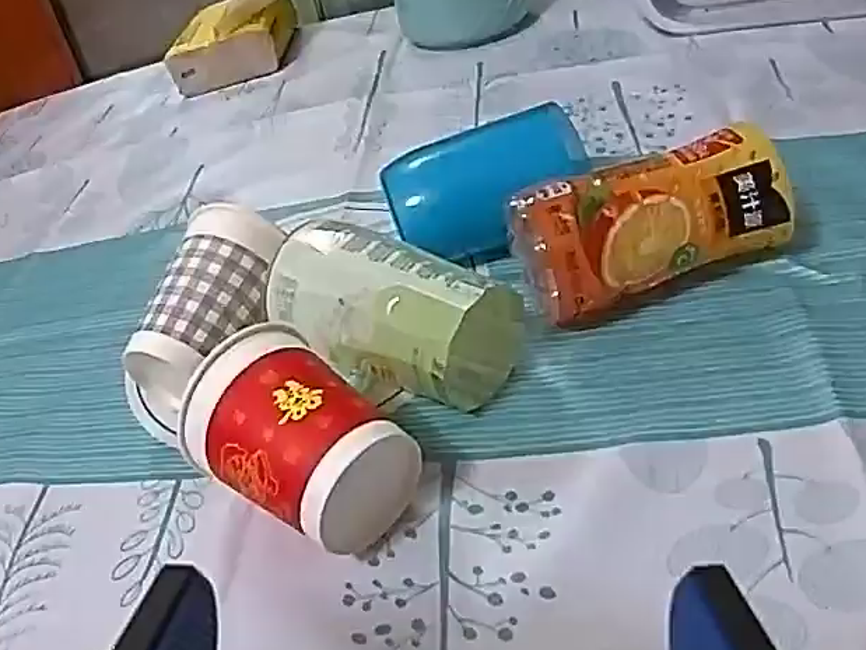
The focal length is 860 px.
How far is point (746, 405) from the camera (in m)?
0.336
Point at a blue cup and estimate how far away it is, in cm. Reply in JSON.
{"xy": [451, 189], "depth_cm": 42.0}
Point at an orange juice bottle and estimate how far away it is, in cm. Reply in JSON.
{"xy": [614, 233], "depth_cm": 36.1}
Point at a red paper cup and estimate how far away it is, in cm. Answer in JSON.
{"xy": [272, 423], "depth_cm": 30.7}
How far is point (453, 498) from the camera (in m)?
0.337
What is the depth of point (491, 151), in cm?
42.2
